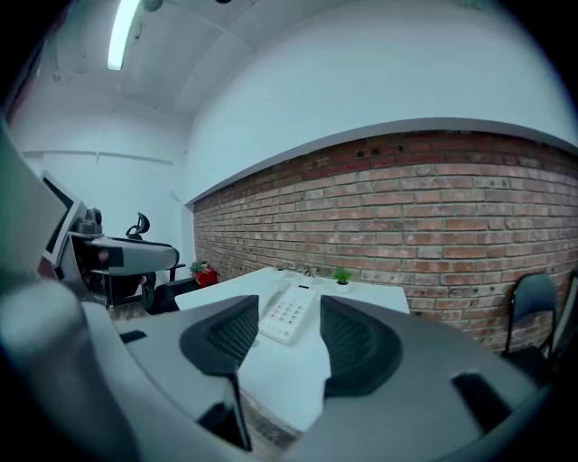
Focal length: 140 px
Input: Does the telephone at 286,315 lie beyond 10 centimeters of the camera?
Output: yes
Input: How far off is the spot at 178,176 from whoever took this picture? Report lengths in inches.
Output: Maybe 69.4 inches.
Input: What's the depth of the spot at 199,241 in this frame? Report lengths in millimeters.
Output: 1746 millimeters.
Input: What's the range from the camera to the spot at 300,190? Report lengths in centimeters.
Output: The depth is 76.4 centimeters.
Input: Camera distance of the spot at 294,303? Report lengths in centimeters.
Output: That's 37.5 centimeters.
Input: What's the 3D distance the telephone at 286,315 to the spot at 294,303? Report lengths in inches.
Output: Best guess: 1.9 inches.
